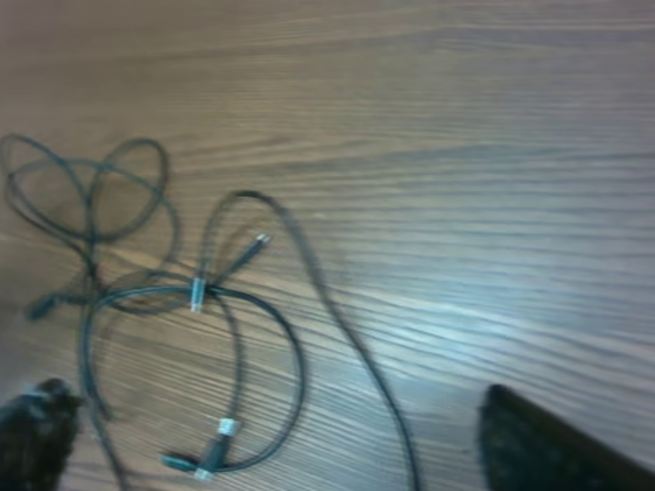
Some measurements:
The scene depth at the point at (481, 86) is 34.5 centimeters.
The scene depth at the point at (45, 134) is 46.6 centimeters.
The scene depth at the point at (201, 287) is 36.4 centimeters.
The scene depth at the point at (467, 127) is 34.0 centimeters.
The scene depth at the point at (332, 445) is 30.6 centimeters.
The scene depth at the point at (7, 321) is 41.2 centimeters.
The point at (7, 321) lies at a distance from the point at (45, 134) of about 20.9 centimeters.
